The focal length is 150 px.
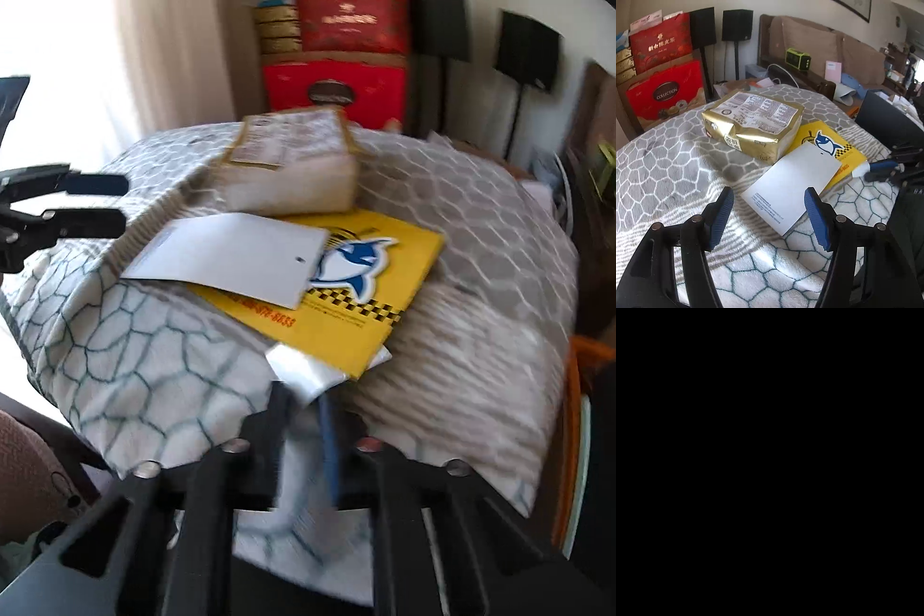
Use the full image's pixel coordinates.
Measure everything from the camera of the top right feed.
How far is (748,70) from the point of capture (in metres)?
0.94

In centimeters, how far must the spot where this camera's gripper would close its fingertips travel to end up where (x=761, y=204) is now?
3.7

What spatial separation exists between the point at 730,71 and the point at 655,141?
2.905ft

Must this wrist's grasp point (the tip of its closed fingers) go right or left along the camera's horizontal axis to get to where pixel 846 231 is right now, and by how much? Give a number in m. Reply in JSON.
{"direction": "right", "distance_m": 0.042}

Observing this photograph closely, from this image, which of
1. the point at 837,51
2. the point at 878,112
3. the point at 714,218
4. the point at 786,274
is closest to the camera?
the point at 714,218

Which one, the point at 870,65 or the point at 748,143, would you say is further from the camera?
the point at 870,65

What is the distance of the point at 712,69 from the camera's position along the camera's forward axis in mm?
823

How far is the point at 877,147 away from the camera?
0.780ft

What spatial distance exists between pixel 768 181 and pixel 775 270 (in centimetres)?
10.5

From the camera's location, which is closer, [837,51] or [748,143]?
[748,143]

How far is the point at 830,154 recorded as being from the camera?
21.4 centimetres

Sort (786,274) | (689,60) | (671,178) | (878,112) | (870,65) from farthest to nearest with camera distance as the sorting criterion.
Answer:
(870,65) → (689,60) → (878,112) → (671,178) → (786,274)

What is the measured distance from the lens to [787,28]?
68.7 cm

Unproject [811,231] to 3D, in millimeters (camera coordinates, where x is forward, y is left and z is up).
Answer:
(140, -46, -84)

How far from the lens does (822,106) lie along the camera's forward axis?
0.33m

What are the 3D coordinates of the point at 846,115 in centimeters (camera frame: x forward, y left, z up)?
(31.4, -18.5, 9.3)

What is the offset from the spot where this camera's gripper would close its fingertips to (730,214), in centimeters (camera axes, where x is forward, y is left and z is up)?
(0.5, 3.8, -2.8)

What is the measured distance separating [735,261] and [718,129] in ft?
0.55

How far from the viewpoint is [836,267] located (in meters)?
0.04

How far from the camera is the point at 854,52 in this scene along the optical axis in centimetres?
99.8

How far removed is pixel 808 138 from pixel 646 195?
27.0 centimetres

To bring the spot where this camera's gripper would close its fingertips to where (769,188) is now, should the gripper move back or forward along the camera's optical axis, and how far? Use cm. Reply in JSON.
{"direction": "forward", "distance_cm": 4.1}

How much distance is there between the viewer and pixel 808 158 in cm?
20.7

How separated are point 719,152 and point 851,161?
0.20 metres

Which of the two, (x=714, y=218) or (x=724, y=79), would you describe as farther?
(x=724, y=79)

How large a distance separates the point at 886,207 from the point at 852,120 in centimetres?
21.4

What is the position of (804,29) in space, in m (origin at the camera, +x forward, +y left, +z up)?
(0.716, -0.244, 0.854)
